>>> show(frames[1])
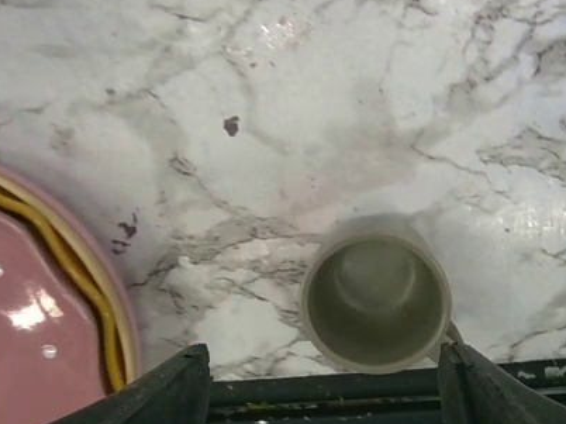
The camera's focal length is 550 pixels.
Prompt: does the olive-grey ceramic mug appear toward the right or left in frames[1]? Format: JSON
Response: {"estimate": "right"}

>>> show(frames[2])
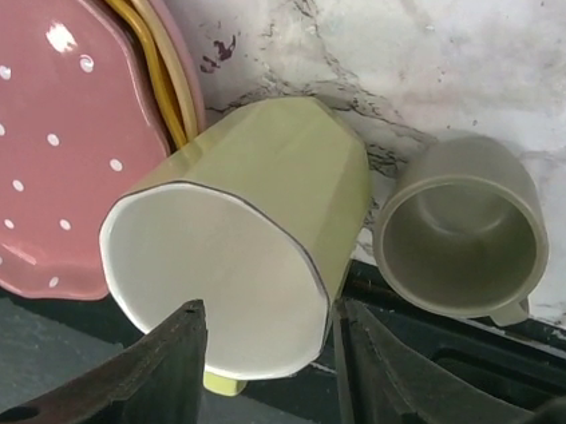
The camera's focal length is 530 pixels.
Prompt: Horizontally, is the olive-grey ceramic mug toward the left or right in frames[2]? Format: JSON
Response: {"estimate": "right"}

